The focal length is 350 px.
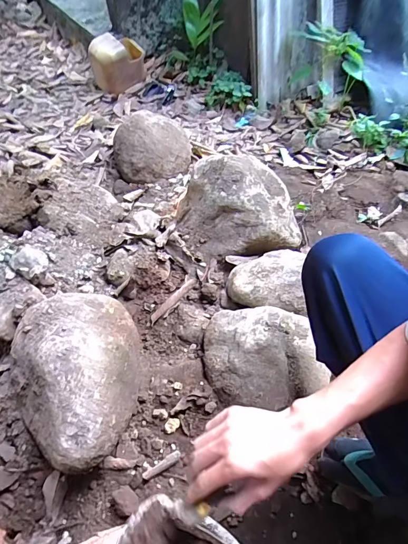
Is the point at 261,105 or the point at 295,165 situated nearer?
the point at 295,165

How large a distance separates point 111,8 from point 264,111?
81.8 cm

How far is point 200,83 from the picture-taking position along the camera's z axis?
4.939ft

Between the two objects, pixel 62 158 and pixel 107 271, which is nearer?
pixel 107 271

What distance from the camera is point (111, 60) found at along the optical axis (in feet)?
4.578

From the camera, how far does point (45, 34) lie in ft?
5.875

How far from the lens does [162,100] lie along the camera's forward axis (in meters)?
1.461

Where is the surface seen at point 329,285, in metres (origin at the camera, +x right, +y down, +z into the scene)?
(0.175, 0.019, 0.489)

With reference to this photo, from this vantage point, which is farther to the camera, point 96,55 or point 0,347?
point 96,55

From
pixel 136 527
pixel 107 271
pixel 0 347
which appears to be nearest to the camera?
pixel 136 527

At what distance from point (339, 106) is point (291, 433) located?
4.734ft

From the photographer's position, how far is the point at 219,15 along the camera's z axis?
4.434 feet

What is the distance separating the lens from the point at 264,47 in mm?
1308

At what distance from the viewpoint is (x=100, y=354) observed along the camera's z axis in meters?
0.566

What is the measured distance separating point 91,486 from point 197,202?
644mm

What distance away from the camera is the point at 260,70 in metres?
1.389

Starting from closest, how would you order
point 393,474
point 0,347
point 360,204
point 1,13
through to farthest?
point 393,474 < point 0,347 < point 360,204 < point 1,13

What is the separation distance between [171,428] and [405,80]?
56.47 inches

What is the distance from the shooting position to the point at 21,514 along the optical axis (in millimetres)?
569

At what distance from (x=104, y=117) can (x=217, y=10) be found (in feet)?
1.943

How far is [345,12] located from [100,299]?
133.0cm

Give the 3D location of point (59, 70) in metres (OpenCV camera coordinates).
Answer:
(-0.666, -0.931, 1.620)

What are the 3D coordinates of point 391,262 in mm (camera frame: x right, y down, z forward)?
(252, -12, 471)
